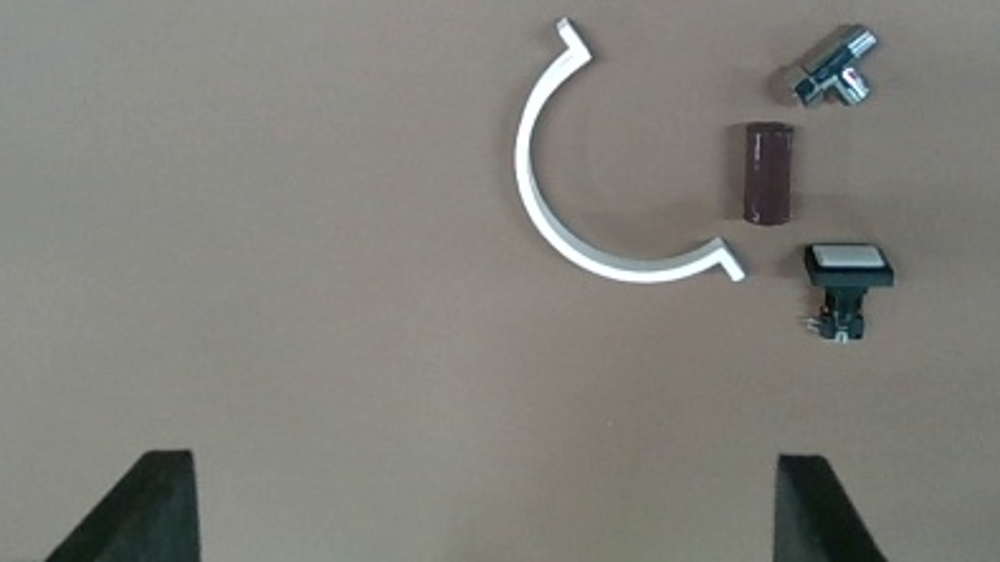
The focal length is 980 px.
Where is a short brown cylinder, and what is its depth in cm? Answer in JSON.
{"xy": [768, 181], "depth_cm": 60.9}
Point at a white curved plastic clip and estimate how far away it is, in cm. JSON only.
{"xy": [598, 262], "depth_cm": 63.3}
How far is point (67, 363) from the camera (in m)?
0.692
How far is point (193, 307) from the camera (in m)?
0.677
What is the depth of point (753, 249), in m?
0.647
